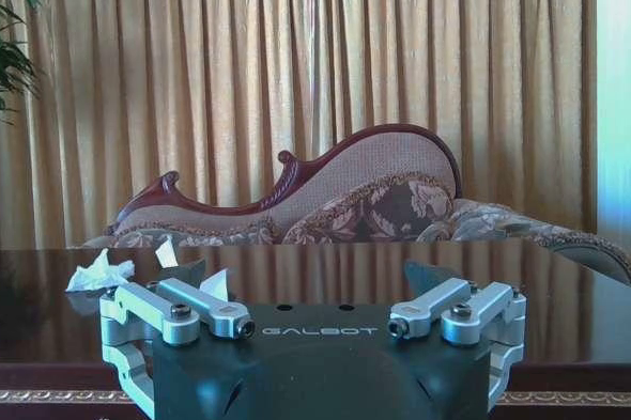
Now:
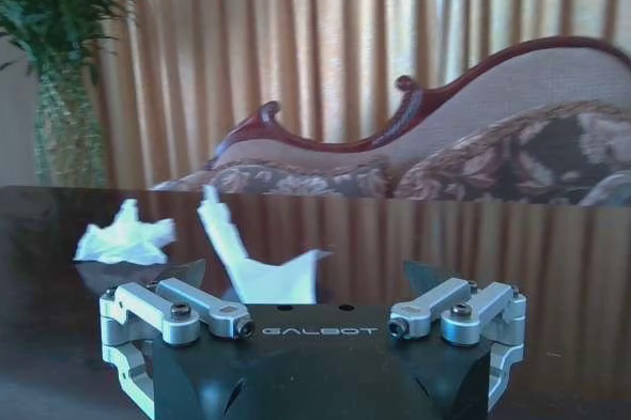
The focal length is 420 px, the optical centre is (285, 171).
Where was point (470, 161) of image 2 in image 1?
[336, 219]
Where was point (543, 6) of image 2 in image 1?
[387, 98]
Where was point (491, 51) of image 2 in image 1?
[351, 132]
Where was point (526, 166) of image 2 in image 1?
[376, 221]
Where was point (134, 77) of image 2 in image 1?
[27, 145]
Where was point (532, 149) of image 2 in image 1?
[379, 208]
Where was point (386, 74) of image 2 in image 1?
[270, 147]
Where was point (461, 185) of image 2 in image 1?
[330, 238]
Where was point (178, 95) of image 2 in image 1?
[75, 164]
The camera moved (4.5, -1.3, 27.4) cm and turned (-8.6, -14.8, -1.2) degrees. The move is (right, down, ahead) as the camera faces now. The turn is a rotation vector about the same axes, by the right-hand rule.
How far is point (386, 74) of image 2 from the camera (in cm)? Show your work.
Match in image 1: (270, 147)
Lens distortion: small
Without the rotation = (270, 147) rotated by (8.6, 14.8, 1.2) degrees = (382, 82)
Parallax in y = 82 - 74 = 8 px, too small to triangulate
Depth by eye ≈ 215.6 cm
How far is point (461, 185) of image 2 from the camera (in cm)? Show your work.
Match in image 1: (330, 238)
Lens distortion: small
Without the rotation = (330, 238) rotated by (8.6, 14.8, 1.2) degrees = (443, 178)
Parallax in x = 443 - 461 = -18 px
Pixels from centre = 443 - 285 = 158 px
Depth = (focal length * move right - pixels from centre * move ahead) / parallax = (420 * 4.5 - 158 * 27.4) / (-18) = (1890 - 4329.2) / (-18) = -2439.2 / (-18) = 135.5 cm
